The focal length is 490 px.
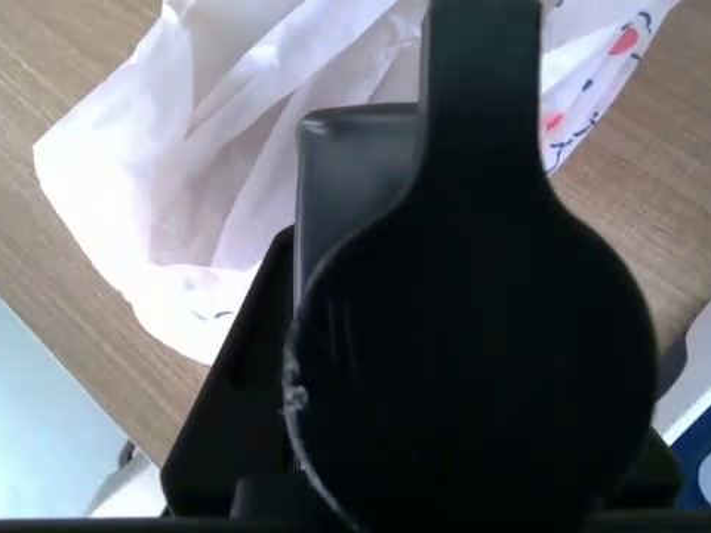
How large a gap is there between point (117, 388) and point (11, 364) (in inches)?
43.92

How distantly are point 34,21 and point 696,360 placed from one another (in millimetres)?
456

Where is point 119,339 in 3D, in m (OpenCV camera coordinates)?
(-0.143, 0.044, 0.288)

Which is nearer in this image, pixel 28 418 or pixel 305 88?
pixel 305 88

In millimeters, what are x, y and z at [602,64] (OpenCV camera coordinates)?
(94, -77, 186)

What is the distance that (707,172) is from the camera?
242 millimetres

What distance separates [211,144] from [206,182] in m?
0.02

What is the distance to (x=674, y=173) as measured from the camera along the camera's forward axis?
0.24 meters

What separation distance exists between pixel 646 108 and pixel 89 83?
34.4 cm

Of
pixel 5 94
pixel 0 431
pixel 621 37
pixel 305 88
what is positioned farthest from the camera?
pixel 0 431

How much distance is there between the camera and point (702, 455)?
17.1 cm

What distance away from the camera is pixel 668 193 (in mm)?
244

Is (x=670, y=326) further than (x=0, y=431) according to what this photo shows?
No

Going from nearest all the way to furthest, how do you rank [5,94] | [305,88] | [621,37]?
[621,37]
[305,88]
[5,94]

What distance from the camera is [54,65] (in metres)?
0.33

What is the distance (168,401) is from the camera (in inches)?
10.84

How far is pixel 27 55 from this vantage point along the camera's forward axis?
1.112 feet

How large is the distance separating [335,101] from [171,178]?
0.339 ft

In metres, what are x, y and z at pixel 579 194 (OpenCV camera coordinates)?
(0.116, -0.037, 0.252)

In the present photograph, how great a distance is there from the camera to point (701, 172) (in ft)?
0.80

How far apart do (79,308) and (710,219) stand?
1.160ft

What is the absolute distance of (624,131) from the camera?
254mm
